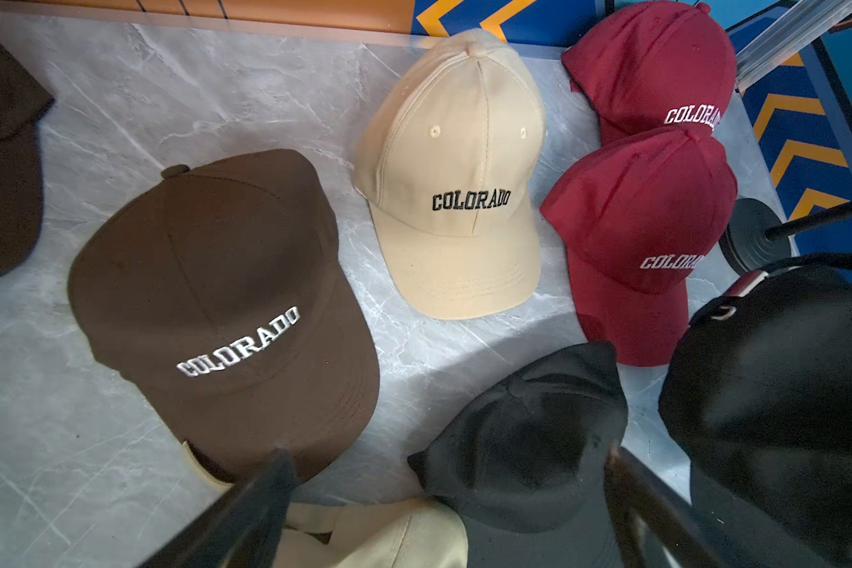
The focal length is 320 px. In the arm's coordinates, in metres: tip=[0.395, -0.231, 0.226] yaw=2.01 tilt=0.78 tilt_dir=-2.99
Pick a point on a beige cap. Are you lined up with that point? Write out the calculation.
Beige cap: at (450, 145)
Going straight down, the gripper lands at: (387, 407)
Offset right in the picture ≈ 0.031 m
Offset up in the picture ≈ 0.194 m
Picture right, in the arm's axes = (cos(yaw), sin(yaw)) = (cos(2.01), sin(2.01)) = (-0.425, 0.905)
Picture up, in the arm's axes = (-sin(yaw), cos(yaw)) = (-0.905, -0.425)
Move = offset right · picture right + offset up · picture up = 0.031 · (-0.425, 0.905) + 0.194 · (-0.905, -0.425) = (-0.189, -0.054) m
Goal = tip + move = (0.395, -0.231) + (-0.189, -0.054) = (0.206, -0.285) m
Length of the move = √((-0.189)² + (-0.054)²) = 0.197 m
Lined up (within 0.02 m)? 0.197 ≥ 0.02, so no
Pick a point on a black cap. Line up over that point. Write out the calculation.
Black cap: at (514, 465)
Going straight down, the gripper lands at: (387, 407)
Offset right in the picture ≈ 0.088 m
Offset up in the picture ≈ -0.035 m
Picture right, in the arm's axes = (cos(yaw), sin(yaw)) = (cos(2.01), sin(2.01)) = (-0.425, 0.905)
Picture up, in the arm's axes = (-sin(yaw), cos(yaw)) = (-0.905, -0.425)
Move = offset right · picture right + offset up · picture up = 0.088 · (-0.425, 0.905) + (-0.035) · (-0.905, -0.425) = (-0.006, 0.095) m
Goal = tip + move = (0.395, -0.231) + (-0.006, 0.095) = (0.389, -0.136) m
Length of the move = √((-0.006)² + 0.095²) = 0.095 m
Already lined up (within 0.02 m)? 0.095 ≥ 0.02, so no
